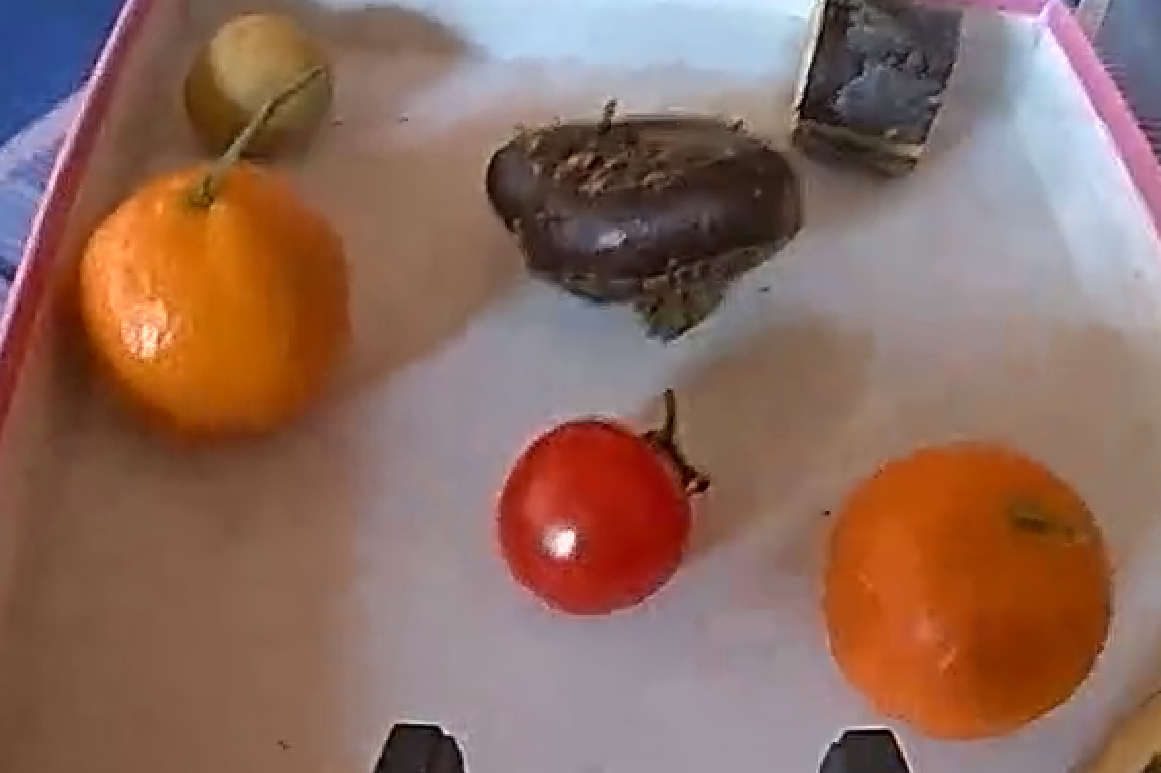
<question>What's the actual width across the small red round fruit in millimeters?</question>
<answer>28 millimeters</answer>
